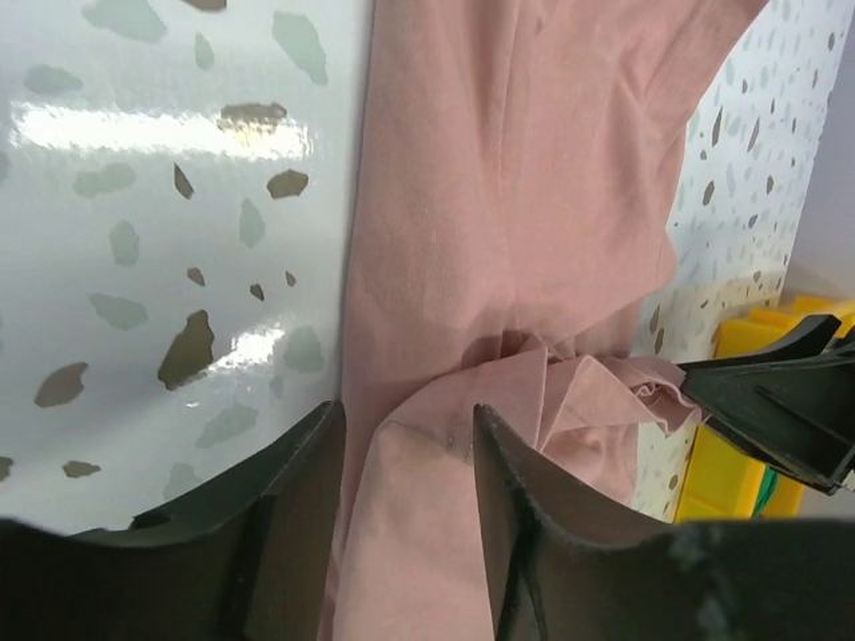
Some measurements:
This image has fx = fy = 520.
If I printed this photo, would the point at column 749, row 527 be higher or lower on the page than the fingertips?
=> Lower.
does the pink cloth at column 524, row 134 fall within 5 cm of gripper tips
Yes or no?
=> No.
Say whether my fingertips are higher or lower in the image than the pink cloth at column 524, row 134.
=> Lower.
